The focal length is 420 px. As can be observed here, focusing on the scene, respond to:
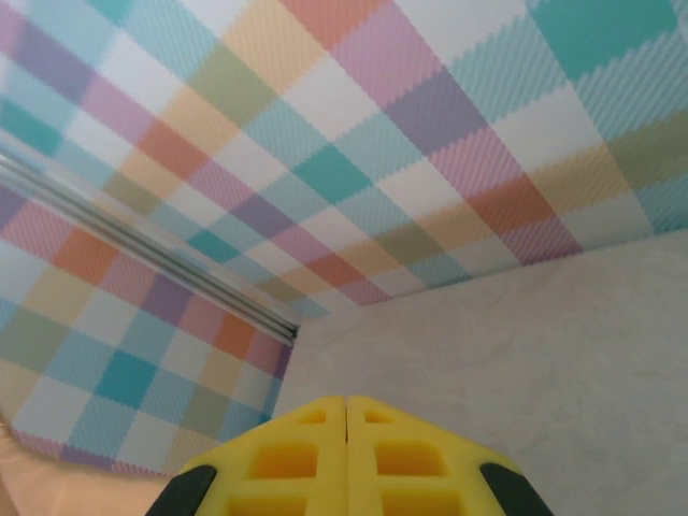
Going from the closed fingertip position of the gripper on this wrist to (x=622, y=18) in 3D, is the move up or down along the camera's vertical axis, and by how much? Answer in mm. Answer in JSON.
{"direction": "up", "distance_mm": 244}

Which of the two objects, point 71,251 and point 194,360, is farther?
point 194,360

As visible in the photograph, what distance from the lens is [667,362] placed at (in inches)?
17.80

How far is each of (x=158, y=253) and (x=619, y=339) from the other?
0.81 metres

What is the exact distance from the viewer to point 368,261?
75.5 cm

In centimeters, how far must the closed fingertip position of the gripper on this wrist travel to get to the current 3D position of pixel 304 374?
84.1

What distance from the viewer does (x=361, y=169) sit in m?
0.58

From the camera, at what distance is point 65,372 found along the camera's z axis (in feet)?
2.37

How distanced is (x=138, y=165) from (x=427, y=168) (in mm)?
458

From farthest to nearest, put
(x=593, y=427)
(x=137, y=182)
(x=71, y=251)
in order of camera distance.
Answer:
1. (x=71, y=251)
2. (x=137, y=182)
3. (x=593, y=427)

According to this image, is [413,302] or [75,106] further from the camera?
[413,302]

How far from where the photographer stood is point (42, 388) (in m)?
0.69

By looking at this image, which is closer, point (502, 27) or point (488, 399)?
point (502, 27)

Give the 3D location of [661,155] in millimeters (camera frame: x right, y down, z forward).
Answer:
(353, -114, 458)

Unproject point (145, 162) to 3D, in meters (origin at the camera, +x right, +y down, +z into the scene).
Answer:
(-0.307, -0.154, 0.668)

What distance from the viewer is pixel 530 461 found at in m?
0.49

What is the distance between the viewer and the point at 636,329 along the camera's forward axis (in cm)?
49.0

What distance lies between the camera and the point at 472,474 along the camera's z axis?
0.06m

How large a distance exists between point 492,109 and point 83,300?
0.75m

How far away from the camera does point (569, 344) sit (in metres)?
0.54

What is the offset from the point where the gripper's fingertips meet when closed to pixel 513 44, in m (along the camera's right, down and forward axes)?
(0.165, -0.240, 0.307)

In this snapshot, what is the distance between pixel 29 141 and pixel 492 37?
2.340 ft

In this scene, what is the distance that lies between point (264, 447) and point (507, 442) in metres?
0.55

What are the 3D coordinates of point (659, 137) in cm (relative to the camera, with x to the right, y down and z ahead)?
(33.8, -12.9, 44.1)

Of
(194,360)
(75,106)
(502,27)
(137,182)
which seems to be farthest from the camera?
(194,360)

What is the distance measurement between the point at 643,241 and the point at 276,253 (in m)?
0.57

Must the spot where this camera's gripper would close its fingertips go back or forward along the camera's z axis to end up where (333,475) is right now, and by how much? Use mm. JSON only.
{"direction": "back", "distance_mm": 32}
